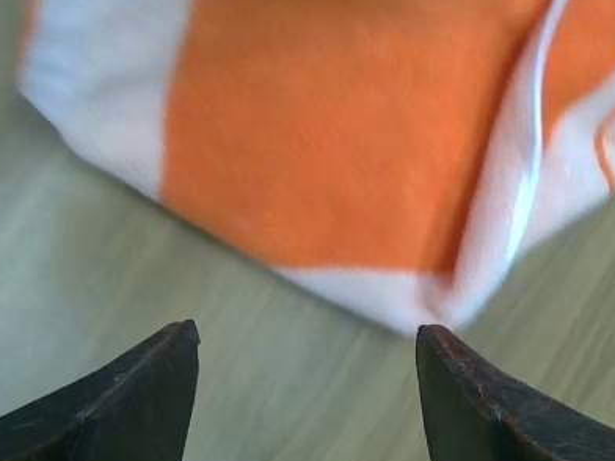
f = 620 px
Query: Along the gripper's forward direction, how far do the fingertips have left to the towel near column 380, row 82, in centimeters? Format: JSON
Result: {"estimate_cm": 13}
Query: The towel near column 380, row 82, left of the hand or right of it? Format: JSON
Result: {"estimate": "right"}
